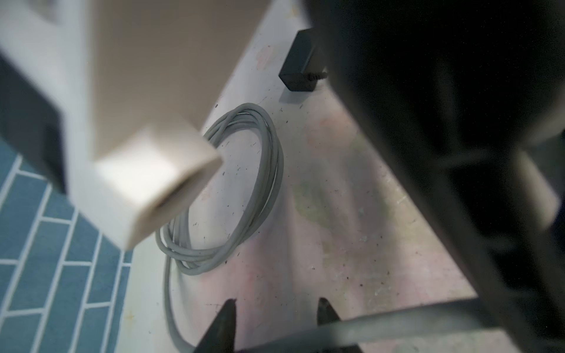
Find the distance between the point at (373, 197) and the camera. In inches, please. Approximately 5.8in.
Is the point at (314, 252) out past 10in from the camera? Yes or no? No.
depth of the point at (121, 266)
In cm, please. It's 37.9cm away.
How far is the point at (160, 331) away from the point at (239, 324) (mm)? Looks like 144mm.
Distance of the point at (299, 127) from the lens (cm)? Around 20.8cm.
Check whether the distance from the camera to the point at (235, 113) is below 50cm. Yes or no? Yes.
